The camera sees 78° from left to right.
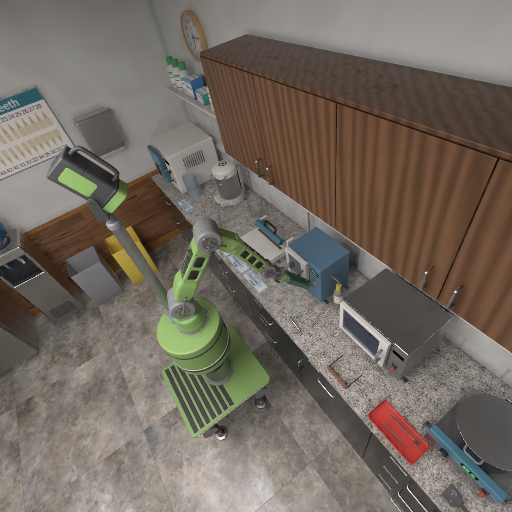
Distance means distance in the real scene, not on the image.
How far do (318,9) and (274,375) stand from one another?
232.9 centimetres

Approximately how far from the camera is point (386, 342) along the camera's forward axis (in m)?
1.385

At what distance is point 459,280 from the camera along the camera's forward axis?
96.6cm

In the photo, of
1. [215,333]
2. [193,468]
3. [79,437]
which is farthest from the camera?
[79,437]

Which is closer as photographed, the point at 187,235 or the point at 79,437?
the point at 79,437

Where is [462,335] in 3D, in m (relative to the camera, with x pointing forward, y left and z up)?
(1.521, -0.994, -0.383)

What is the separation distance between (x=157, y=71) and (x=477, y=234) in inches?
115.51

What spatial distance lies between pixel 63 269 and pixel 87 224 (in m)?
0.577

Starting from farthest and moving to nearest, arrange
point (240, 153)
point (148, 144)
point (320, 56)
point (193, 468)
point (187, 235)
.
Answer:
point (187, 235), point (148, 144), point (193, 468), point (240, 153), point (320, 56)

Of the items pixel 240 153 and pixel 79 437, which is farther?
pixel 79 437

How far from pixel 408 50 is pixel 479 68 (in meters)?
0.240

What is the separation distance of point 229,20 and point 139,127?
1550 millimetres

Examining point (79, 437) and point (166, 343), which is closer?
point (166, 343)

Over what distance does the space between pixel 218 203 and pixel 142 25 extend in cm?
155.6

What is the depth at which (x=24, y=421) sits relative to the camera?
8.693 ft

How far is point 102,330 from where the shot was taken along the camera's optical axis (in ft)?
10.301

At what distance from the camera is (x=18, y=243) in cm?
268.7

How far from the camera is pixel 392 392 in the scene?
4.922 ft

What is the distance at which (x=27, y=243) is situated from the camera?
112.71 inches

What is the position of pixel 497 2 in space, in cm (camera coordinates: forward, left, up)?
(79.4, -60.7, 63.7)

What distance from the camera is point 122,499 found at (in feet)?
7.074

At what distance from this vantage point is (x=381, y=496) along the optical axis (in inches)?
76.05

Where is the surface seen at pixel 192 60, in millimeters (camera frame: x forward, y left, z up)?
(2455, 493, 1519)
